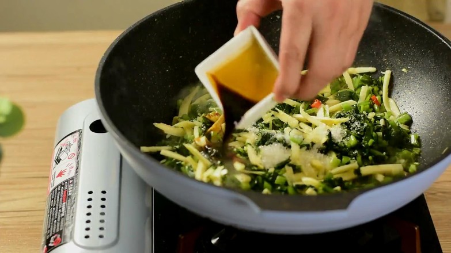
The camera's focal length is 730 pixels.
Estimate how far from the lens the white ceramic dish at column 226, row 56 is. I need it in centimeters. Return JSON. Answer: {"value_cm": 57.1}
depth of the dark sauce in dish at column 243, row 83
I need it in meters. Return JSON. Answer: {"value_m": 0.583}
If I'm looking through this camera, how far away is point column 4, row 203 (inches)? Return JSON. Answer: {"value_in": 23.2}
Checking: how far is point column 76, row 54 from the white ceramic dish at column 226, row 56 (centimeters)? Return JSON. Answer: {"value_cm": 22.9}
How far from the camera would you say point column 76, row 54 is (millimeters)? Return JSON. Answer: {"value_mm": 743}
